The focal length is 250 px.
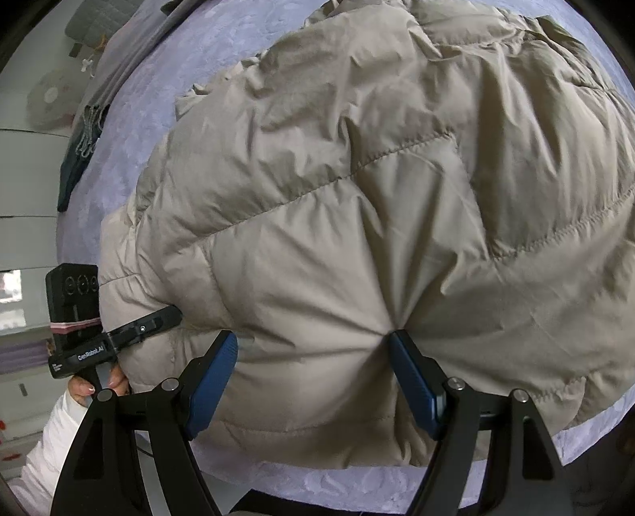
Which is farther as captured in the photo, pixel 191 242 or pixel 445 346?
pixel 191 242

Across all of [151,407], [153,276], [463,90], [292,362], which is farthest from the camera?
[153,276]

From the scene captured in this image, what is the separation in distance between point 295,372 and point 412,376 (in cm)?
6.4

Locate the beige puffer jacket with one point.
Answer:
[358, 197]

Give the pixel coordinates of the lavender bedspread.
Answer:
[238, 56]

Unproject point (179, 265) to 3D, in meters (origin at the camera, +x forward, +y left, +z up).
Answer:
(0.155, 0.096, -0.004)

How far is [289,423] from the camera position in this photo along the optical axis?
0.127m

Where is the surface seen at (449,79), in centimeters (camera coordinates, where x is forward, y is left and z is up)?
(8.3, -6.3, 8.6)

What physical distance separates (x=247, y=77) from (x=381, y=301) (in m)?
0.173

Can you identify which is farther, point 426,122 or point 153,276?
point 153,276

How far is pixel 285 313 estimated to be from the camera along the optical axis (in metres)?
0.120

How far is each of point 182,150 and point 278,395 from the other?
0.597 feet

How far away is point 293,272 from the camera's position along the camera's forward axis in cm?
11.8

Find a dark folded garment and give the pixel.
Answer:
(77,157)

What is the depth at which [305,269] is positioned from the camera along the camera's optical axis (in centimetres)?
11.6

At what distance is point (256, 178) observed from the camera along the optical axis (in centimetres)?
12.4

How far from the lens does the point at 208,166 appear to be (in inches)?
5.49

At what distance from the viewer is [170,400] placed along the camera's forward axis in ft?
0.197

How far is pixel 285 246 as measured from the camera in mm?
119

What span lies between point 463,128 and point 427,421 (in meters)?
0.117
